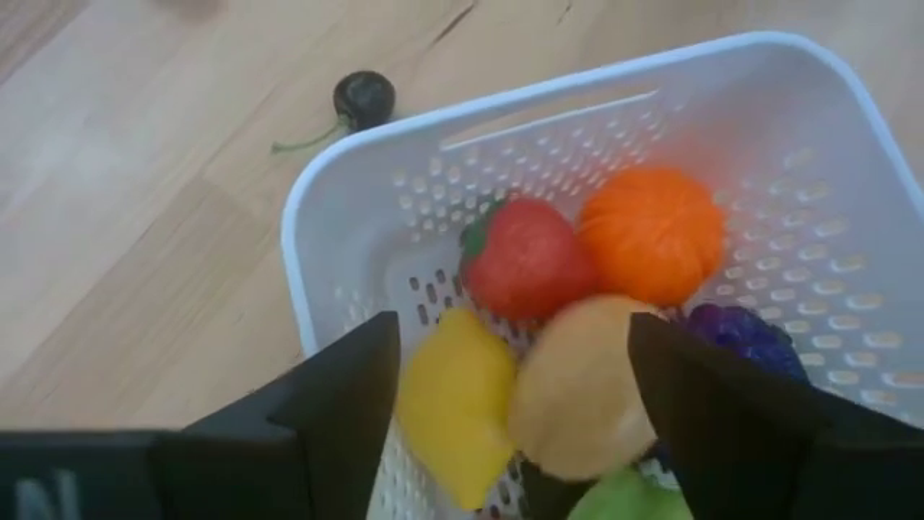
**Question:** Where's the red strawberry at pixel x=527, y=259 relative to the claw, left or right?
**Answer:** My answer: right.

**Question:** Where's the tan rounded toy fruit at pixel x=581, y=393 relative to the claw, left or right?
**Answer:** My answer: right.

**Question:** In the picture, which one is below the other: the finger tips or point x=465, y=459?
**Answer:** Point x=465, y=459 appears below the finger tips in the picture.

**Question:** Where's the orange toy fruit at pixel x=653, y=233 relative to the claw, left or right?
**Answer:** My answer: right.

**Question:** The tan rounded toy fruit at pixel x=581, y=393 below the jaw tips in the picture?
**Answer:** Yes.

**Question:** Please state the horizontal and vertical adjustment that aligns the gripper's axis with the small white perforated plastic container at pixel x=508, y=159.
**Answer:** Shift 0.1 in right and 1.3 in up.

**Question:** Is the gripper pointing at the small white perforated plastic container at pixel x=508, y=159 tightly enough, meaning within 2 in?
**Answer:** yes

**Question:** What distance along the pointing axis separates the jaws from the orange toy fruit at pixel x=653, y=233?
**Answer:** Approximately 2.2 in.

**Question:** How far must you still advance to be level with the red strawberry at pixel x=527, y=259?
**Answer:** Something like 1.9 in.

